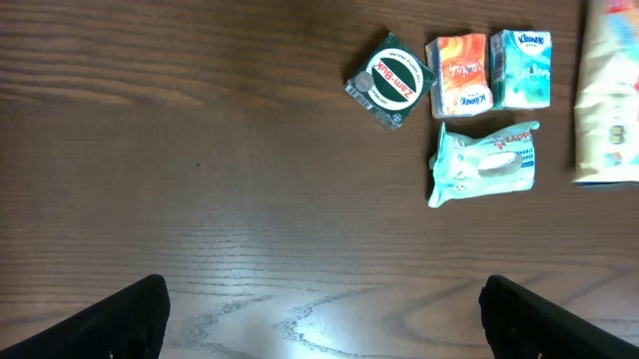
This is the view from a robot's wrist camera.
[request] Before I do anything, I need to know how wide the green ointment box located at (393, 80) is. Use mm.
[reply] roughly 59 mm
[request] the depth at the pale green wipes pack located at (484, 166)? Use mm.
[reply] It's 301 mm away.
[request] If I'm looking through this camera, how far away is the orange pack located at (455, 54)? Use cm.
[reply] Roughly 29.7 cm.
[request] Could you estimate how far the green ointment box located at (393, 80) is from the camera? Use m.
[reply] Somewhere near 0.295 m.
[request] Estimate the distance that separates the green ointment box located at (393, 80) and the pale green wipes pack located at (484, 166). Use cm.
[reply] Around 11.7 cm, point to point.
